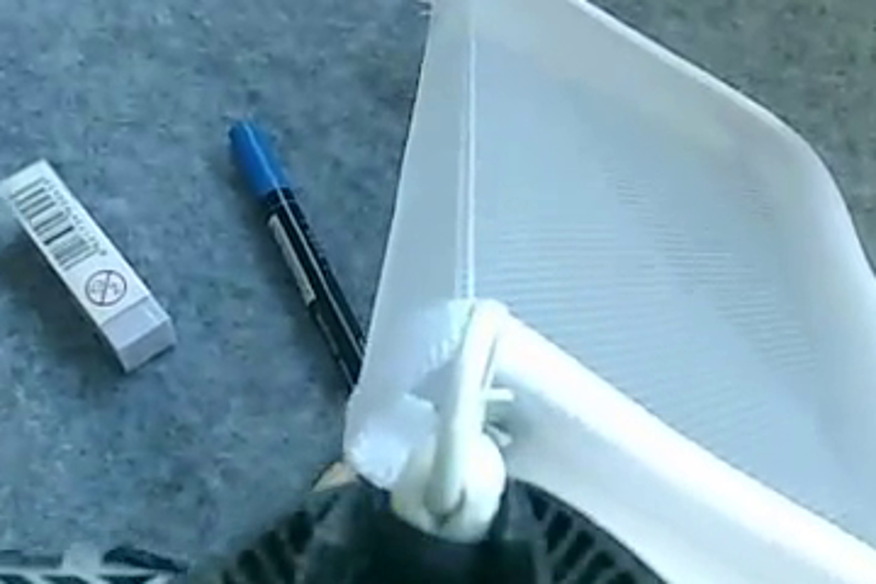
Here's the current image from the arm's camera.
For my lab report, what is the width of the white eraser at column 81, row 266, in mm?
16 millimetres.

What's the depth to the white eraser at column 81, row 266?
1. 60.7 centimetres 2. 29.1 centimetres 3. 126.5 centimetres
2.

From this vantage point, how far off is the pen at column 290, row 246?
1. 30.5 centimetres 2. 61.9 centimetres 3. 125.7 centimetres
1.

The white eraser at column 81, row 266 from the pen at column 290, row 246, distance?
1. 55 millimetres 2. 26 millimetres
1.

